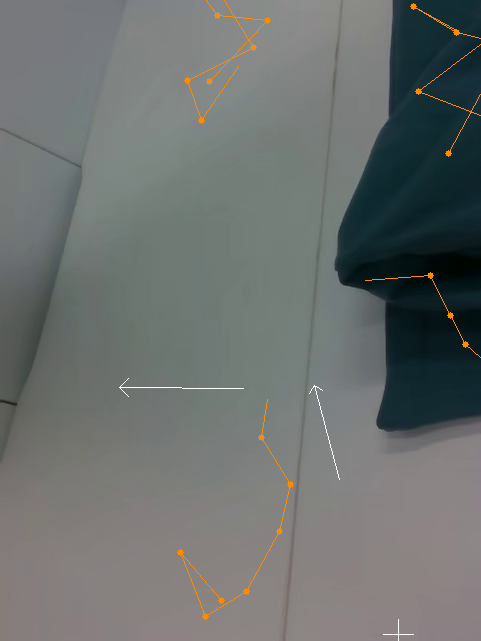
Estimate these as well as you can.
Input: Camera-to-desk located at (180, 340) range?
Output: Approximately 0.528 meters.
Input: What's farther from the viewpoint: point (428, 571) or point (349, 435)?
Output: Point (349, 435).
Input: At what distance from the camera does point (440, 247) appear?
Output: Approximately 0.271 meters.
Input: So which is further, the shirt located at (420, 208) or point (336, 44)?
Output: Point (336, 44).
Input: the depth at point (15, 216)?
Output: Approximately 0.907 meters.
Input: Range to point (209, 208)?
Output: Approximately 0.562 meters.
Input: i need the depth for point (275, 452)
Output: Approximately 0.377 meters.
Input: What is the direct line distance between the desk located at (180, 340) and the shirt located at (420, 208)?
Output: Approximately 0.288 meters.
